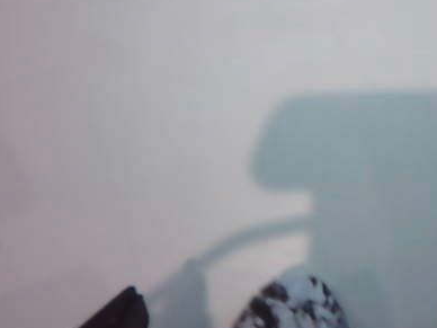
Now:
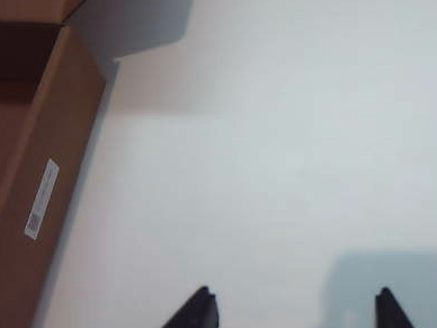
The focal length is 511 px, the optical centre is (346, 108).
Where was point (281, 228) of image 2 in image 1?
out of view
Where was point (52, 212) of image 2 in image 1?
out of view
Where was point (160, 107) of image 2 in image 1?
out of view
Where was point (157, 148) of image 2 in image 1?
out of view
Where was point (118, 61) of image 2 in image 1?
out of view
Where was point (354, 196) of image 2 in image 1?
out of view
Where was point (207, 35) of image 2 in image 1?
out of view
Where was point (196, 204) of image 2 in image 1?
out of view
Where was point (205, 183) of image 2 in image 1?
out of view
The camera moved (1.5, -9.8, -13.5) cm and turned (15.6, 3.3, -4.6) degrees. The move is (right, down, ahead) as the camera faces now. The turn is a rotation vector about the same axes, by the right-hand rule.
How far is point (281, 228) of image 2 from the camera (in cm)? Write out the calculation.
Same point in image 1: out of view, so can't triangulate
Depth ≈ 30.5 cm
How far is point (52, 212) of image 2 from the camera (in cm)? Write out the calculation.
Same point in image 1: out of view, so can't triangulate
Depth ≈ 29.0 cm
